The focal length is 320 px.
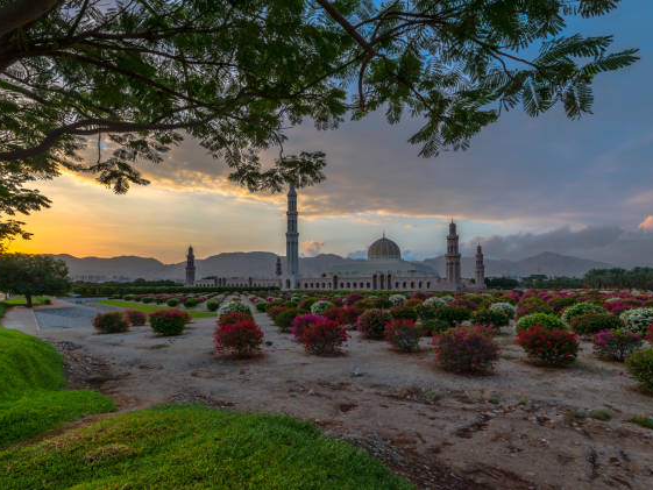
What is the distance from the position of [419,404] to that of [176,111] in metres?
6.66

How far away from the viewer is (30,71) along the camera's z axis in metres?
4.88

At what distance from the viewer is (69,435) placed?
3412 millimetres

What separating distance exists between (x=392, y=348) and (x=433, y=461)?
25.2ft

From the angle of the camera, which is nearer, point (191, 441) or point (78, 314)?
point (191, 441)

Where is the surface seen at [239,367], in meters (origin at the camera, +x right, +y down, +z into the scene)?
(-2.47, 3.46, 9.06)

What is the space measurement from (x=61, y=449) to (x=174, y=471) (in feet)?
4.61

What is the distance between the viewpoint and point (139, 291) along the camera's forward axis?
54.1m

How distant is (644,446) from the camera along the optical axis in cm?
455

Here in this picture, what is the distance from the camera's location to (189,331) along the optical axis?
16016 millimetres

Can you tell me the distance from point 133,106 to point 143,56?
107 cm

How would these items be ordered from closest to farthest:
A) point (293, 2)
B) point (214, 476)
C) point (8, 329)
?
point (214, 476) → point (293, 2) → point (8, 329)

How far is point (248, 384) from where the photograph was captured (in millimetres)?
7288

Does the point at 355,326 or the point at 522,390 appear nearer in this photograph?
the point at 522,390

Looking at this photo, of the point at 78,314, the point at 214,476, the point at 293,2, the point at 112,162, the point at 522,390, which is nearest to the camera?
the point at 214,476

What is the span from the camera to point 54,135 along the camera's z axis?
4.24 metres

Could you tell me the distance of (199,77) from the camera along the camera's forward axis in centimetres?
458

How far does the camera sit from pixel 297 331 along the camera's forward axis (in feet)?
40.0

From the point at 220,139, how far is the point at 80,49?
2259 millimetres

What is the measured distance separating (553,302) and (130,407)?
2320 centimetres

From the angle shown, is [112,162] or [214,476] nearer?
[214,476]

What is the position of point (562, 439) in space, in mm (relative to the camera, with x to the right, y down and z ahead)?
(3447, 2838, 4690)

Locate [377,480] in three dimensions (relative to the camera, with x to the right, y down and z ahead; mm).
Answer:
(467, 2149, 2932)
